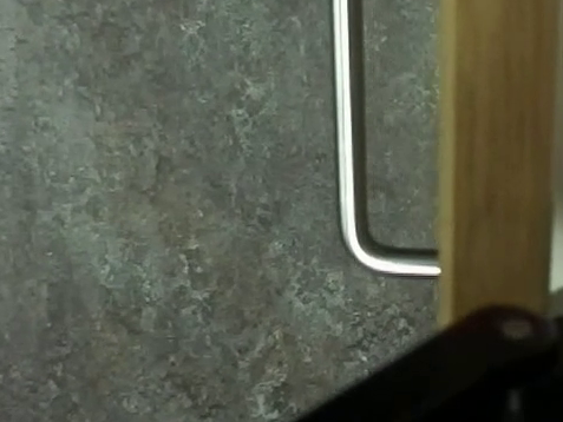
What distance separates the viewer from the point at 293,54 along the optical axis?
3.356ft

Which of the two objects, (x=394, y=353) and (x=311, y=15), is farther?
(x=394, y=353)

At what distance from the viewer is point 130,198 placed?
3.753ft

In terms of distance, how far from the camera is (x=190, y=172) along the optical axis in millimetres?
1111

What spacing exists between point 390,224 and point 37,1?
48.4 centimetres

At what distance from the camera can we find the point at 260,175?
1.09m

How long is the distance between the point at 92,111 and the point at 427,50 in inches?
16.27

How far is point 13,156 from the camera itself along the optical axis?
45.56 inches

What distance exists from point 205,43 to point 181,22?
36mm

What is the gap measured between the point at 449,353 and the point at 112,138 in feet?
3.39

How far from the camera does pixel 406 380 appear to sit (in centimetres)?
11.0

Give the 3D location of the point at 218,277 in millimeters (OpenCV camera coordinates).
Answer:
(-75, 84, 1154)

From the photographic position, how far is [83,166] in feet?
3.75

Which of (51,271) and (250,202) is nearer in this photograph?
(250,202)

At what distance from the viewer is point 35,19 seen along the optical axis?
108.0cm

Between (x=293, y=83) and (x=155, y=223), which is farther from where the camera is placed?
(x=155, y=223)

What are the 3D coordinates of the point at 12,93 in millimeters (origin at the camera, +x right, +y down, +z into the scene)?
(-313, -143, 1124)
